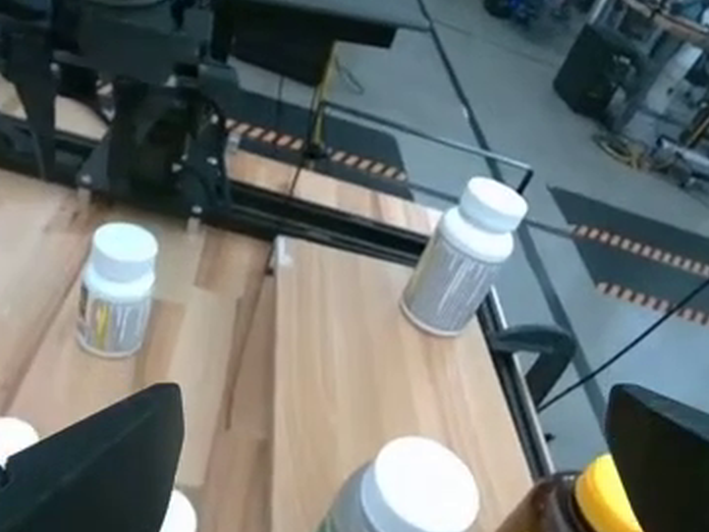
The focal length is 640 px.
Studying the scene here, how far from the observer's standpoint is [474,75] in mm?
4726

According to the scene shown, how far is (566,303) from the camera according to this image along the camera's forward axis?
2565mm

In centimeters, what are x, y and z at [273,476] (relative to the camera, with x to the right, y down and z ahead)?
(-5.0, 13.2, 39.4)

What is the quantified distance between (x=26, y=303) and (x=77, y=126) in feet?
0.969

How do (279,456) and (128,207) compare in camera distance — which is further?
(128,207)

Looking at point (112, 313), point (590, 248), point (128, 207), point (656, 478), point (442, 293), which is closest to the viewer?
point (656, 478)

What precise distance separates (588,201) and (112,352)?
3419 mm

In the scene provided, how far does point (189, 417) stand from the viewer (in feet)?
1.509

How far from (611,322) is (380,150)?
133.5 centimetres

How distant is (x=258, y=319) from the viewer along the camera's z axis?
0.571 m

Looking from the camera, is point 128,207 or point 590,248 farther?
point 590,248

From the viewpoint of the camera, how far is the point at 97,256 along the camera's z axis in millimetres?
432

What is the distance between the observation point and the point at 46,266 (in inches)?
20.91

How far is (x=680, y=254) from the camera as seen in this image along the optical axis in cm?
337.9

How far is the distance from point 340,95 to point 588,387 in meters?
2.085

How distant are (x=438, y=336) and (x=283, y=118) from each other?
2364 millimetres

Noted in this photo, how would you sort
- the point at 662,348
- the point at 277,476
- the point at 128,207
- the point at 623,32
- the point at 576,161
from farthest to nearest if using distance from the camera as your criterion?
1. the point at 623,32
2. the point at 576,161
3. the point at 662,348
4. the point at 128,207
5. the point at 277,476

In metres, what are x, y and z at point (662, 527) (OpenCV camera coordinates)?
(0.045, 0.038, 0.091)

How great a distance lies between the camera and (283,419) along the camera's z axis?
0.433 metres

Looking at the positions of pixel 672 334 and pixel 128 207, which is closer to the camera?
pixel 128 207

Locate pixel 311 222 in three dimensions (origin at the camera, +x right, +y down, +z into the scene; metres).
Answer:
(-0.048, -0.047, 0.709)

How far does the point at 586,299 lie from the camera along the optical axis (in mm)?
2640

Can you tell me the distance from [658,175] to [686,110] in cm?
59.3
